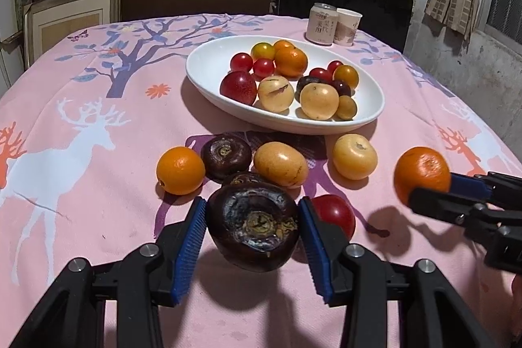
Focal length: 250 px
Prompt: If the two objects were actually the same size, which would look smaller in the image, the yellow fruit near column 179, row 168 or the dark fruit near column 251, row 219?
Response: the yellow fruit

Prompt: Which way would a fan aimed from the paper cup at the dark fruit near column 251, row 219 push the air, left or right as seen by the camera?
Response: left

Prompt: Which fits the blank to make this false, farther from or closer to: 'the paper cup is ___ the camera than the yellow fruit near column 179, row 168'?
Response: closer to

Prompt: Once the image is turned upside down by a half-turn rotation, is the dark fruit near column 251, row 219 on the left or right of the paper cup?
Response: right

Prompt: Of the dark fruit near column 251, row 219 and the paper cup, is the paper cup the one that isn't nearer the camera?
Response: yes

